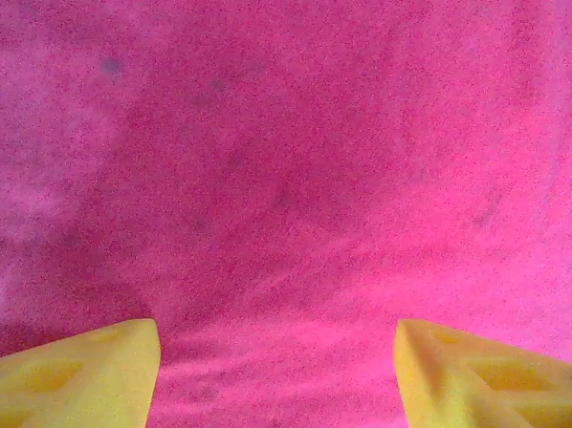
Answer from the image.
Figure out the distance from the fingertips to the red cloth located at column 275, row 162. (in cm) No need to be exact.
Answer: 4 cm
